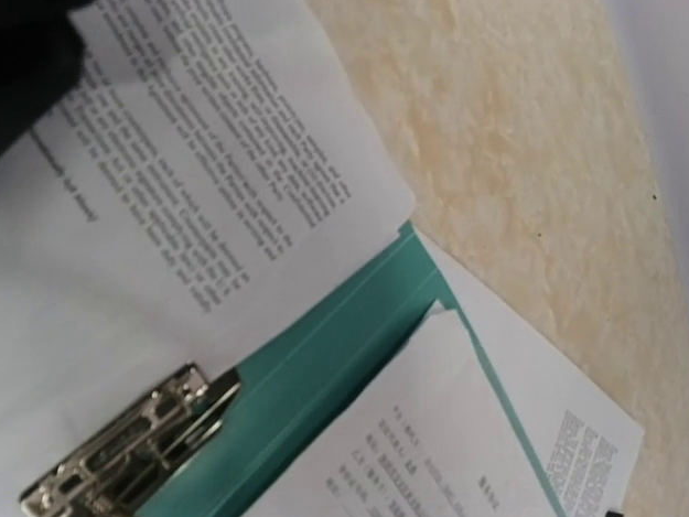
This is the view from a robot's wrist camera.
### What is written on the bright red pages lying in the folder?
The pages are not red; they are white with dark printed text that is too blurry to read reliably.

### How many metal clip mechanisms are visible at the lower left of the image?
There is one metal clip mechanism.

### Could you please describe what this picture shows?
The picture shows an open folder with a metal clip and printed papers, resting on a mottled beige surface.

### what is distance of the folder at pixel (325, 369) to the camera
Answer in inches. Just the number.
8.7

